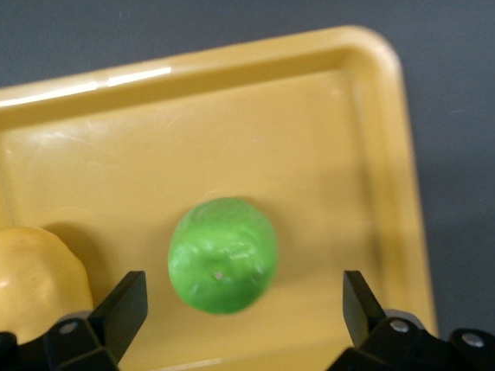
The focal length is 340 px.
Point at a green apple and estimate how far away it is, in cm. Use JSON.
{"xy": [224, 253], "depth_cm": 19.9}
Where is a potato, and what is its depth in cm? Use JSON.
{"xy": [29, 281], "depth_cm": 21.4}
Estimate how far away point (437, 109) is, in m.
0.26
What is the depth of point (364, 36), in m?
0.23
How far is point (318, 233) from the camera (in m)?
0.27
